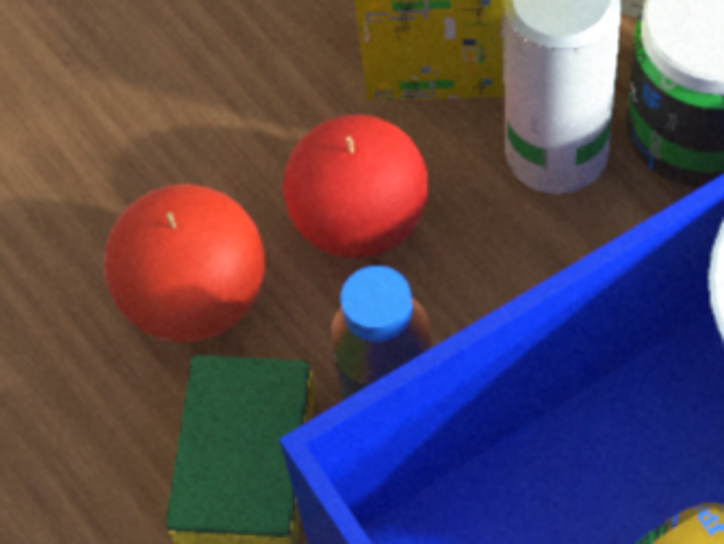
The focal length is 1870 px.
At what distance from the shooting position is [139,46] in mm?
1014

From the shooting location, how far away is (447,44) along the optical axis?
3.086ft

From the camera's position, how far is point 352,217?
0.891m

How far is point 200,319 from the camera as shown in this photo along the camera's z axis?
88.1 centimetres

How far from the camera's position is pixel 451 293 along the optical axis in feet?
3.041

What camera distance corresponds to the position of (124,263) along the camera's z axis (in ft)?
2.881

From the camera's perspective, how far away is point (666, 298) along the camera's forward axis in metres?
0.862

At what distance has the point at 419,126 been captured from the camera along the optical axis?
38.44 inches

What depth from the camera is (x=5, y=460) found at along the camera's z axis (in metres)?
0.901

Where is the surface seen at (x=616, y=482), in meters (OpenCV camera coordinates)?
(0.119, 0.098, 0.869)
